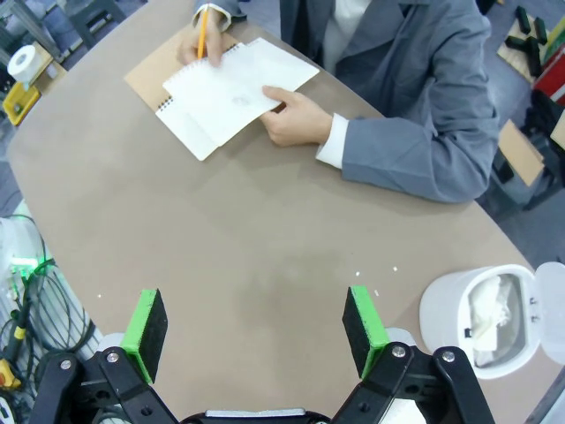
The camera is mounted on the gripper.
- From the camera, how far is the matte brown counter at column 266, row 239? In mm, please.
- about 472 mm
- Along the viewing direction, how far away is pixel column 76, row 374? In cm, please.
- about 7.4 cm
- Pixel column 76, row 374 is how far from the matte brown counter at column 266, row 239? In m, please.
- about 0.400 m
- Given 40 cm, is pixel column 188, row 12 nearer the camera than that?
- nope
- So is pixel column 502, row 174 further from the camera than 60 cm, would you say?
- yep
